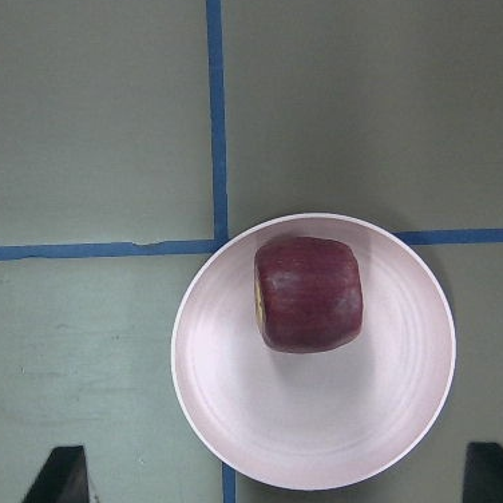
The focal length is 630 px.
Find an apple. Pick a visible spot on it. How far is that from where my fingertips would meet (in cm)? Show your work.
Where the fingertips would meet: at (273, 460), depth ≈ 15.9 cm
Apple: at (305, 277), depth ≈ 38.3 cm
Ahead = object depth - fingertip depth = 38.3 - 15.9 = 22.4 cm
Right of the fingertips ≈ 3.5 cm
Down from the fingertips ≈ -5.8 cm
Straight-line distance = sqrt(ahead^2 + right^2 + down^2) = sqrt(22.4^2 + 3.5^2 + (-5.8)^2) = 23.4 cm
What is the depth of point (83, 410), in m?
0.468
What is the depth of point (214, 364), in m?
0.456
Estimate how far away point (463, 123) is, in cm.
42.9
